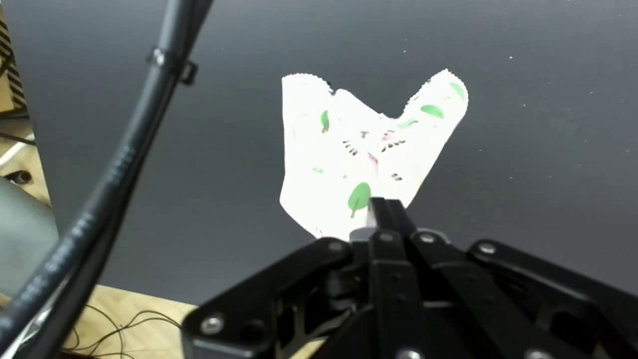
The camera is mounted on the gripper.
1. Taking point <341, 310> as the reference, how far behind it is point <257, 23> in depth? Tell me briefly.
The camera's distance to point <257, 23> is greater than its distance to point <341, 310> by 346 millimetres.
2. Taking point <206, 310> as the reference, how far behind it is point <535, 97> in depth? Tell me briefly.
The camera's distance to point <535, 97> is greater than its distance to point <206, 310> by 350 millimetres.
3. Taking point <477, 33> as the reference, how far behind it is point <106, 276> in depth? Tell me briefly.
The camera's distance to point <106, 276> is greater than its distance to point <477, 33> by 298 millimetres.
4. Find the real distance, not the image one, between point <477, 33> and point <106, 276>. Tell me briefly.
In the real scene, point <477, 33> and point <106, 276> are separated by 765 millimetres, point to point.
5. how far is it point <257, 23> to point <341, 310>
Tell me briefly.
The actual distance between point <257, 23> and point <341, 310> is close to 435 millimetres.
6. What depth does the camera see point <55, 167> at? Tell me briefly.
The estimated depth of point <55, 167> from the camera is 639 millimetres.
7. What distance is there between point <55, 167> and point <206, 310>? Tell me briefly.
The actual distance between point <55, 167> and point <206, 310> is close to 703 millimetres.
